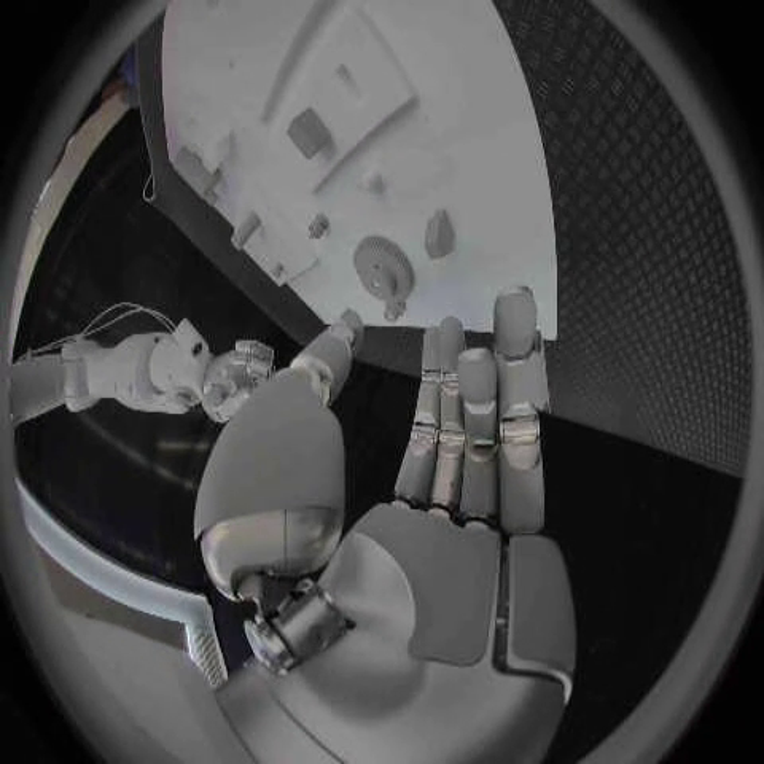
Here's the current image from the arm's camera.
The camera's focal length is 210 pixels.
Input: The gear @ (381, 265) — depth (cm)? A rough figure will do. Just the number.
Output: 17
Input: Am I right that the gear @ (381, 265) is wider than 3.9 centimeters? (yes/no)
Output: yes
